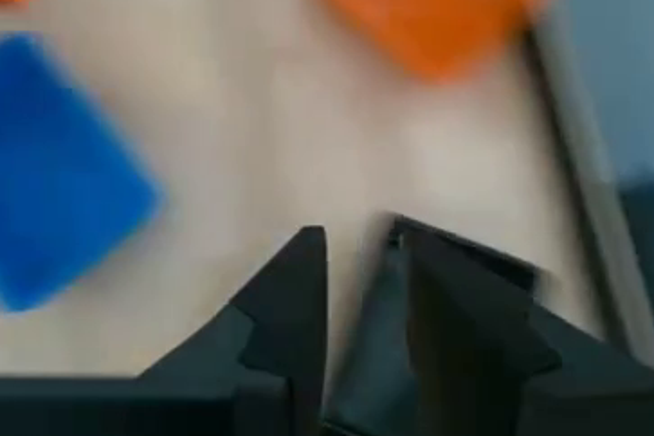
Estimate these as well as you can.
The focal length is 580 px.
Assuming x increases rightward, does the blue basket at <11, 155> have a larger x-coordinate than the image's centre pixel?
no

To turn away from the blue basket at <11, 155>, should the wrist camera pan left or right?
right

